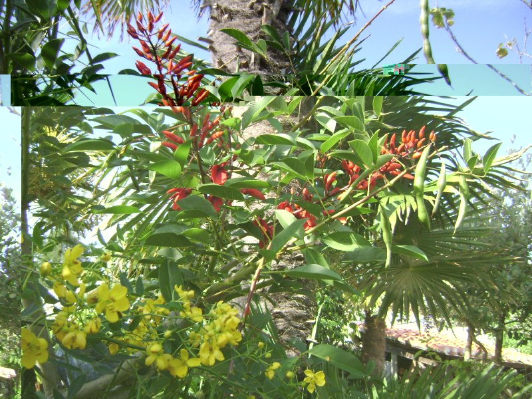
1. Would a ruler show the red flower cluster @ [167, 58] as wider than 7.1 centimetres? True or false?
True
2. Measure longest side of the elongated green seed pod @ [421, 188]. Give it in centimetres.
13.0 centimetres
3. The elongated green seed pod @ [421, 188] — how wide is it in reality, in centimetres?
1.7 centimetres
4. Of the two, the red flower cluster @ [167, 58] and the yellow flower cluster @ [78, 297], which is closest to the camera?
The yellow flower cluster
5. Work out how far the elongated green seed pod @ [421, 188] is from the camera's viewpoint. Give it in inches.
50.5 inches
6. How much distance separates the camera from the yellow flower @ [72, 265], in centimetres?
113.4 centimetres
